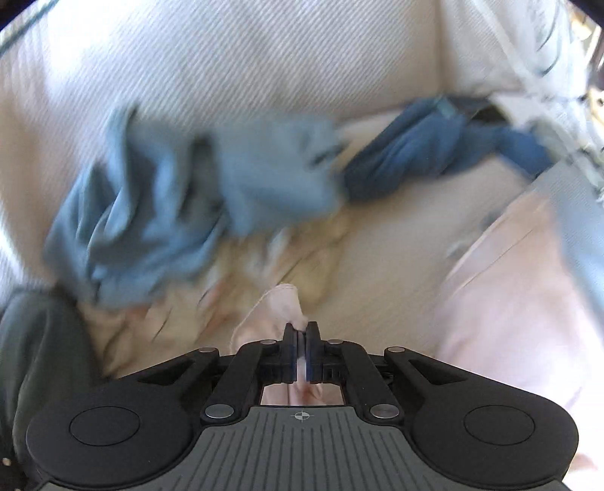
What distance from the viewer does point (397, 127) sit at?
0.967 ft

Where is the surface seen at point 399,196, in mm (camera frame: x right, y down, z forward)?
(102, -70, 284)

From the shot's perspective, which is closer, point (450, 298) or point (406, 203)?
point (450, 298)

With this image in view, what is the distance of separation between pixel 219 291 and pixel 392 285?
0.485 feet

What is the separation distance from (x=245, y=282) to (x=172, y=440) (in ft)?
0.607

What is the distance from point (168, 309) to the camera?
0.217 m

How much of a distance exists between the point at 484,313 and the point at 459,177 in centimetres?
19.1

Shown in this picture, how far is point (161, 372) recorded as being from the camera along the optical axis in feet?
0.228

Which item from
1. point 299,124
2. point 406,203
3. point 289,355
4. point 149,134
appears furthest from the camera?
point 406,203

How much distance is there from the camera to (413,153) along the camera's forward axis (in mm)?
247

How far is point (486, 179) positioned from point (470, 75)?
0.749 ft

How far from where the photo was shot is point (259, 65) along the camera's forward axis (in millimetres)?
213

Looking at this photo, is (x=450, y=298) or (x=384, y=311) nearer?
(x=450, y=298)

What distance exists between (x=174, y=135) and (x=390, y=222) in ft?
0.689

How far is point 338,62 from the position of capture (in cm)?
24.1

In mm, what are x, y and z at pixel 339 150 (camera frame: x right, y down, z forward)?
(28, -90, 213)

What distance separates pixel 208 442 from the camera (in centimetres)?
4.4

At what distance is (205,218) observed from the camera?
0.596 ft

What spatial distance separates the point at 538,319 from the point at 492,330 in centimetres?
4.1

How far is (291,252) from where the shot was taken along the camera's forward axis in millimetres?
218

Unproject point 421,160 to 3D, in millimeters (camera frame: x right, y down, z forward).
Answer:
(114, -99, 246)

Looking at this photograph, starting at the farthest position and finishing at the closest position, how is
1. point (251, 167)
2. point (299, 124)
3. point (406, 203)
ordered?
point (406, 203), point (299, 124), point (251, 167)

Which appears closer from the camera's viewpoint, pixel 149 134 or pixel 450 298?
pixel 149 134
